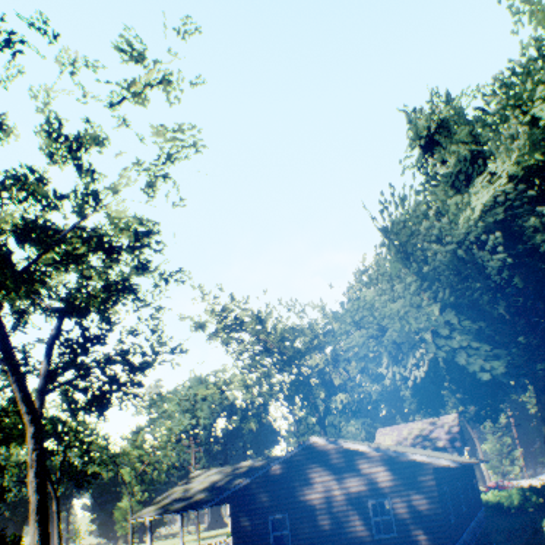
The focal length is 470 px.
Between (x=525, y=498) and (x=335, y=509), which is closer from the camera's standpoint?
(x=335, y=509)

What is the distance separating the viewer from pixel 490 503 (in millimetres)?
36477

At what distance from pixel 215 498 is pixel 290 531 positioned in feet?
13.2

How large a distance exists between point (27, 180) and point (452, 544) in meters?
20.9

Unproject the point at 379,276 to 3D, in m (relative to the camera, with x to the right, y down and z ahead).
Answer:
(6.99, 0.39, 29.62)

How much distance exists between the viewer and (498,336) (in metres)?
21.1

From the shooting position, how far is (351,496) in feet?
64.2

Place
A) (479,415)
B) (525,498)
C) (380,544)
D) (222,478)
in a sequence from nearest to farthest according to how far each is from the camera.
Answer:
1. (380,544)
2. (222,478)
3. (479,415)
4. (525,498)

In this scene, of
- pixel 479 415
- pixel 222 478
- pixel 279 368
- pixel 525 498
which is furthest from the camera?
pixel 279 368

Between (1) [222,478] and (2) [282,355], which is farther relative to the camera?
(2) [282,355]

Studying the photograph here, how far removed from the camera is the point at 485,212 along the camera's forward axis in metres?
19.1

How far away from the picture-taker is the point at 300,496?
20679mm

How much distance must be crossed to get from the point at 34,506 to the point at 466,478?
24456mm

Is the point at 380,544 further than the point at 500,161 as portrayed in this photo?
No

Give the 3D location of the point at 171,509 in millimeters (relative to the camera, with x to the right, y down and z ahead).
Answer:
(-5027, 12122, 23427)

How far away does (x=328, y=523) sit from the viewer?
19593 millimetres

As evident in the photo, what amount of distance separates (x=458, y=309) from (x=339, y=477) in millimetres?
12142

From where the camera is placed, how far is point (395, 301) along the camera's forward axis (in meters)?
28.5

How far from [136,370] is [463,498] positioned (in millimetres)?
19330

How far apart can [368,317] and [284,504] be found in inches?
461

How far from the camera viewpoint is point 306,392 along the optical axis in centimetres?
4527

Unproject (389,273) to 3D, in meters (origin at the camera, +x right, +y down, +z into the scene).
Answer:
(7.49, 0.19, 28.96)

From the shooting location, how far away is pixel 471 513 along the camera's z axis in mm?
25540
